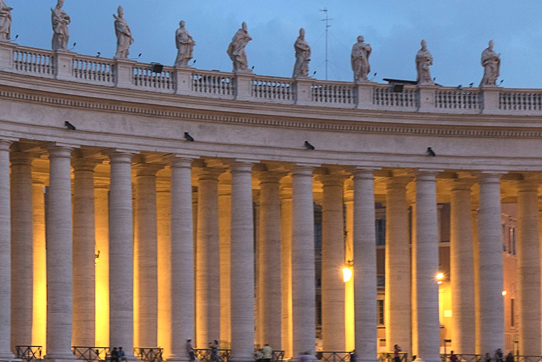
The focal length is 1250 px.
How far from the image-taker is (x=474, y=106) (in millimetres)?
77231

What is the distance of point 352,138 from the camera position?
74.7 metres

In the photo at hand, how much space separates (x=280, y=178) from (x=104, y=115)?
1404 centimetres

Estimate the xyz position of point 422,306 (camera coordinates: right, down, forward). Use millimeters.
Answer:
(8961, 7424, 74356)

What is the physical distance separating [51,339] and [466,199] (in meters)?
28.7

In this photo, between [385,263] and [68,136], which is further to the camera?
[385,263]

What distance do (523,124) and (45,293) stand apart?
30581mm

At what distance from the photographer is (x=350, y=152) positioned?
244ft

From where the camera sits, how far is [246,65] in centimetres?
7369

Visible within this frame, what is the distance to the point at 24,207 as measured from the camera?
225 ft

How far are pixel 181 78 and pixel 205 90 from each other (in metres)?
1.82

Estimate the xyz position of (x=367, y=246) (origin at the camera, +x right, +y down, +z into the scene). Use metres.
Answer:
(5.72, 3.88, 74.44)

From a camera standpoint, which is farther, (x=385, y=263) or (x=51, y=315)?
(x=385, y=263)

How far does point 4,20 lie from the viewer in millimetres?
65504

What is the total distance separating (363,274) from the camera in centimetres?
7455

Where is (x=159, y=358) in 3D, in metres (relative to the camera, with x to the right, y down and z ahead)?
(-6.38, 10.17, 71.09)

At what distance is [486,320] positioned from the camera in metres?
75.4

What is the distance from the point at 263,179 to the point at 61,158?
49.3 feet

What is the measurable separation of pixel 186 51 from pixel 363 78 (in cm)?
1131

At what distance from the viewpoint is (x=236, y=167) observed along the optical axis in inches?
2849
